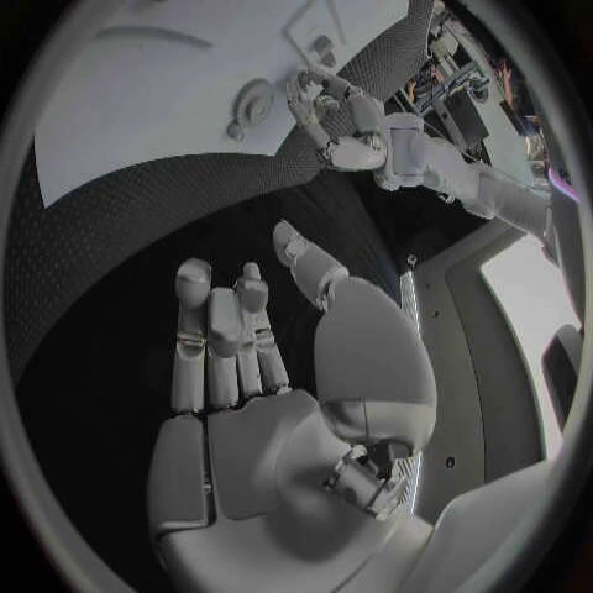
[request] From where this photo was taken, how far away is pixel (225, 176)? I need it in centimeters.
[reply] It's roughly 26.0 centimeters from the lens.
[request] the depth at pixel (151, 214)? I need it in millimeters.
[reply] Roughly 174 millimeters.
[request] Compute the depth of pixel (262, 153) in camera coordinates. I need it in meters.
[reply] I'd say 0.284 meters.
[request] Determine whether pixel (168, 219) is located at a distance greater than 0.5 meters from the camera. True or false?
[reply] False.
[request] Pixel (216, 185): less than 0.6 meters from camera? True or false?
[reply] True.
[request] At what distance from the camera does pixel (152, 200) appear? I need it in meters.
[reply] Around 0.161 meters.
